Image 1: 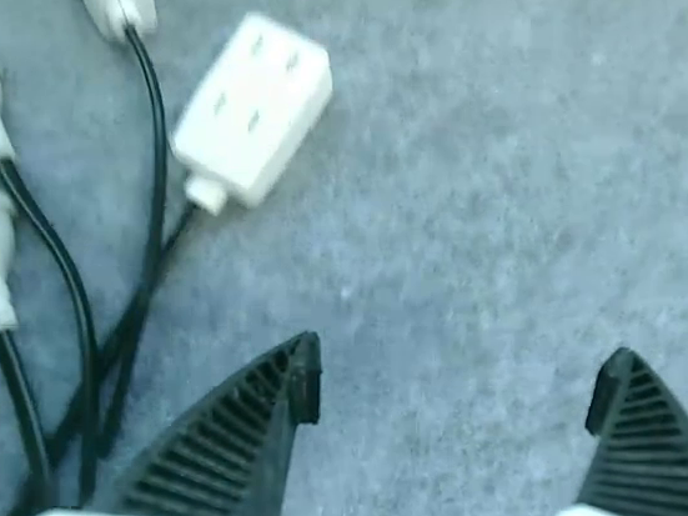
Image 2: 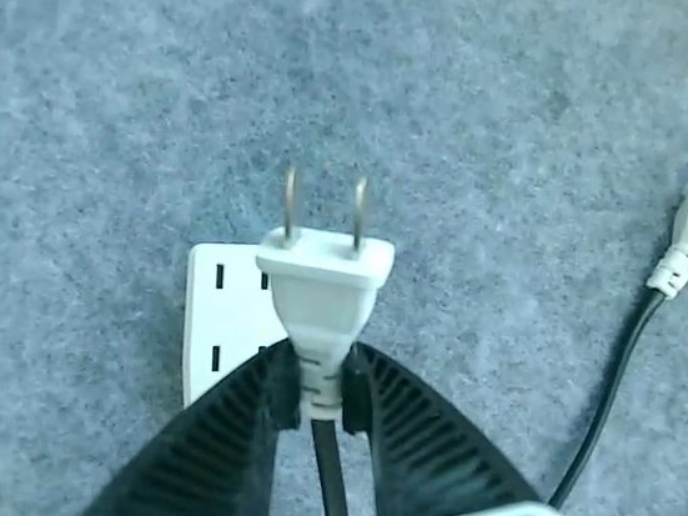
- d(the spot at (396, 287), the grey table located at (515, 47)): 0.091 meters
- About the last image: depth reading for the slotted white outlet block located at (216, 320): 0.151 meters
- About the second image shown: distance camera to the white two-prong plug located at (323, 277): 0.103 meters
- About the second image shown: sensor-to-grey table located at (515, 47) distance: 0.187 meters
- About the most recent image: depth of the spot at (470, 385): 0.171 meters
